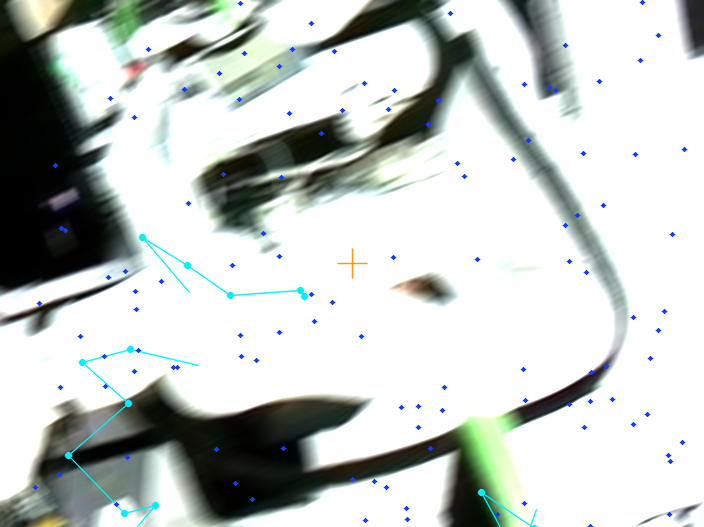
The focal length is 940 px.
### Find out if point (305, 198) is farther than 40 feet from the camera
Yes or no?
No

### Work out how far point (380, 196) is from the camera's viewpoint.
About 17.1 feet

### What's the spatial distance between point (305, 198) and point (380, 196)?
About 1.4 feet

